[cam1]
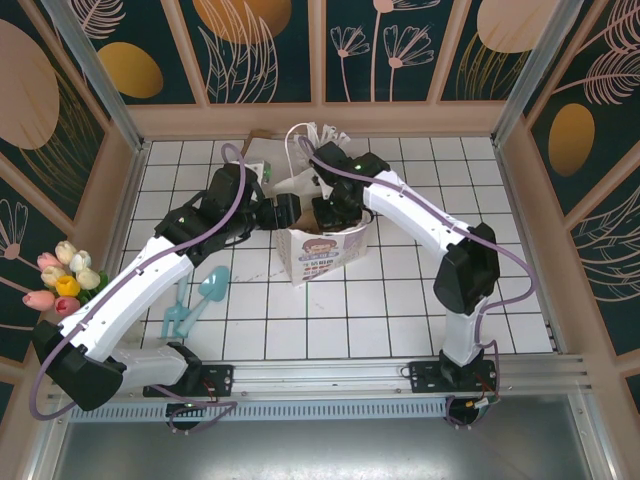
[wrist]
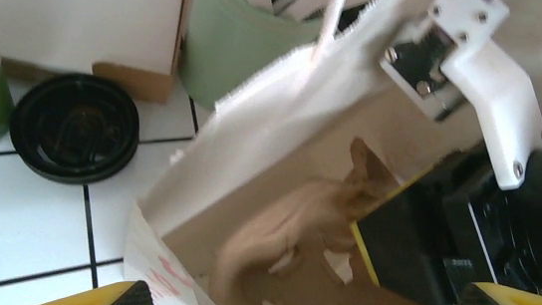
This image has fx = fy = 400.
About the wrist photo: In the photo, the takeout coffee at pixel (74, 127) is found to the left of the gripper.
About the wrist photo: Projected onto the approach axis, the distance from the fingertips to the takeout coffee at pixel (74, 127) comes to 22.6 centimeters.
